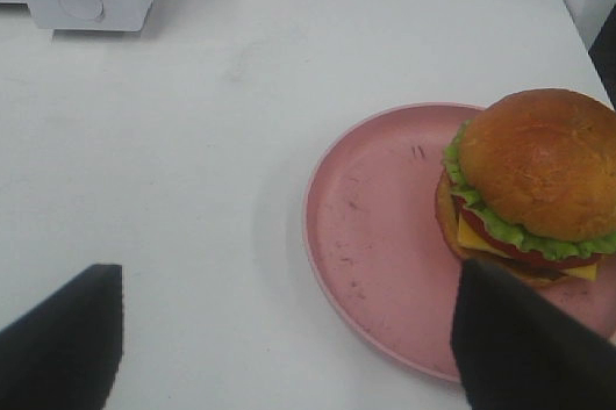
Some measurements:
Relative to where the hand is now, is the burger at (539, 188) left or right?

Right

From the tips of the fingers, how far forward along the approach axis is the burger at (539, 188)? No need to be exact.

0.17 meters

